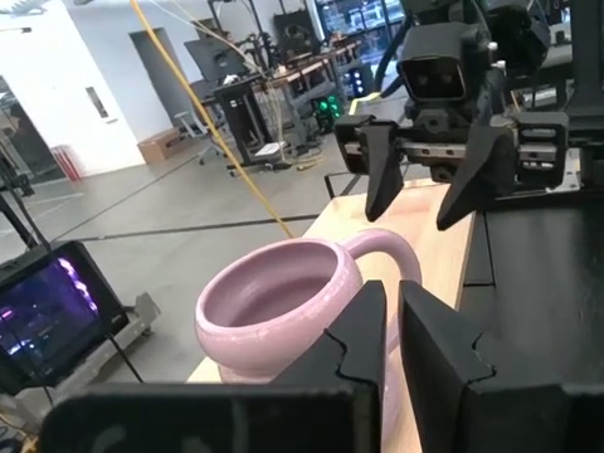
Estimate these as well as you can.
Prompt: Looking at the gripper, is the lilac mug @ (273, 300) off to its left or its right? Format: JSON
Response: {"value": "left"}

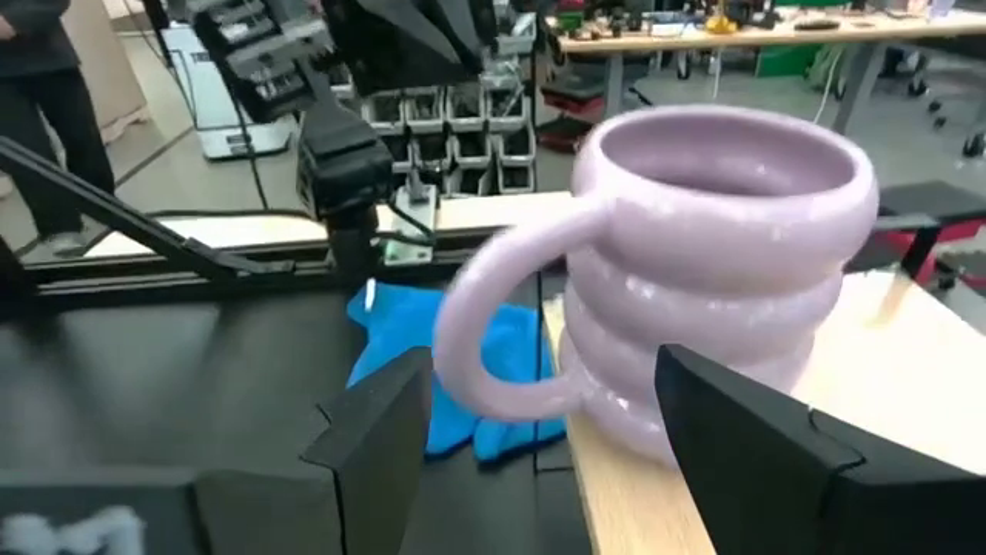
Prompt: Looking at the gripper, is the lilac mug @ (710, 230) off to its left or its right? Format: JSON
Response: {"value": "right"}

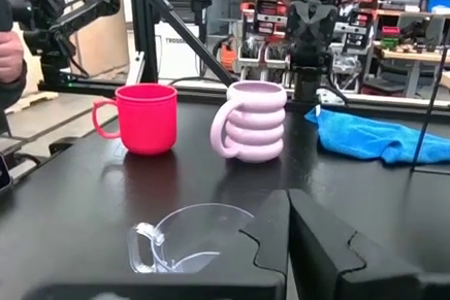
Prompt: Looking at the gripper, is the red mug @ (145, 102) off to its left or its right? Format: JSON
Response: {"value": "left"}

